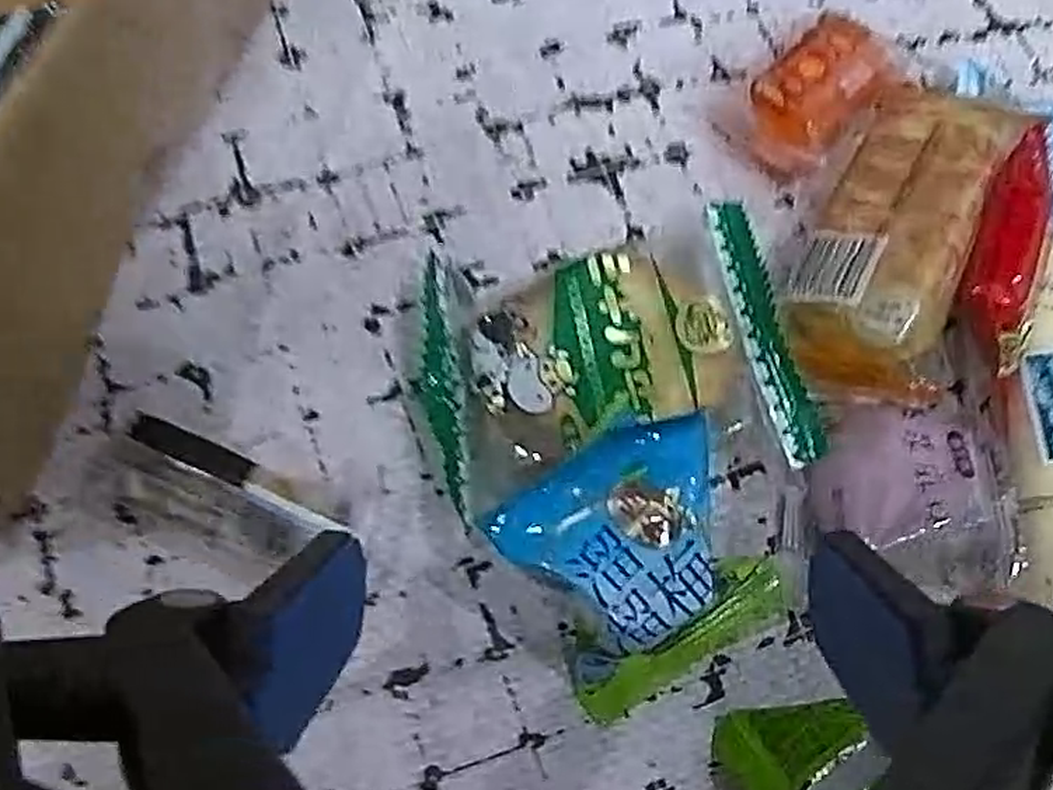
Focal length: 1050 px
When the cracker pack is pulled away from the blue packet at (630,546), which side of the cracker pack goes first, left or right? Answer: right
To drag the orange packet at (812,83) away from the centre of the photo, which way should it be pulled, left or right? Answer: right
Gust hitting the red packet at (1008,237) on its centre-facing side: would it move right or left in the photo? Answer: right
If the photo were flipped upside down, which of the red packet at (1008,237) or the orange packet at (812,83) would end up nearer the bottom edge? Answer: the orange packet
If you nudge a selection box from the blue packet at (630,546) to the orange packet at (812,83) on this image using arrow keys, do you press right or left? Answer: right
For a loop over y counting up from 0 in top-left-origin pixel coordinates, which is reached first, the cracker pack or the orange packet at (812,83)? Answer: the orange packet
